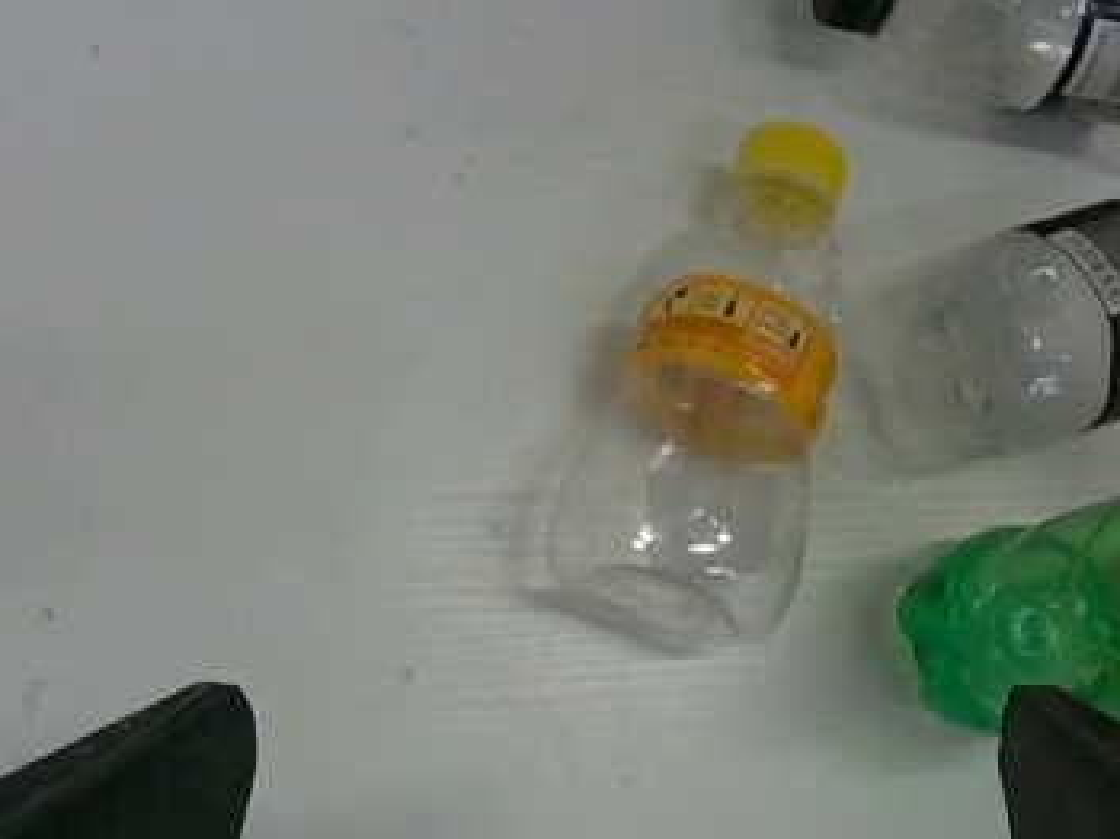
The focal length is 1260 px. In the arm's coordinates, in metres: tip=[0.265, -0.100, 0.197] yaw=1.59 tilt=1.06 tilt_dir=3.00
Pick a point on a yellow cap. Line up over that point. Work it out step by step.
Yellow cap: at (795, 148)
Spot straight below the gripper: (454, 740)
Offset right in the picture ≈ 0.086 m
Offset up in the picture ≈ 0.163 m
Picture right, in the arm's axes = (cos(yaw), sin(yaw)) = (cos(1.59), sin(1.59)) = (-0.019, 1.000)
Picture up, in the arm's axes = (-sin(yaw), cos(yaw)) = (-1.000, -0.019)
Move = offset right · picture right + offset up · picture up = 0.086 · (-0.019, 1.000) + 0.163 · (-1.000, -0.019) = (-0.165, 0.083) m
Target = tip + move = (0.265, -0.100) + (-0.165, 0.083) = (0.100, -0.017) m
Distance to move = √((-0.165)² + 0.083²) = 0.185 m
Already lined up (within 0.02 m)? 0.185 ≥ 0.02, so no
